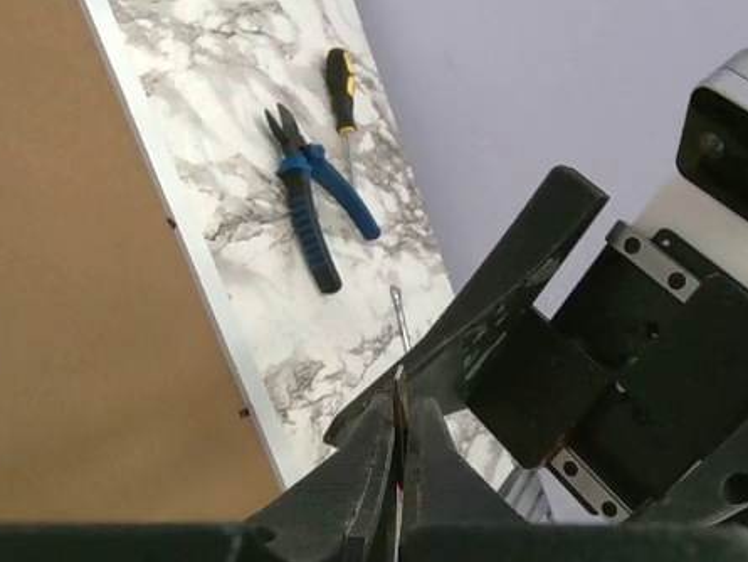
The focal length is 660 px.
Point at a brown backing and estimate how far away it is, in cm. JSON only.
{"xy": [66, 387], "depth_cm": 28.8}
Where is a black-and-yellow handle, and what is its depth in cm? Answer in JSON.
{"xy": [338, 63], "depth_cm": 62.2}
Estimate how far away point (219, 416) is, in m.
0.362
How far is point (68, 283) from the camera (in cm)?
30.2
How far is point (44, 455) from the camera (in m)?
0.271
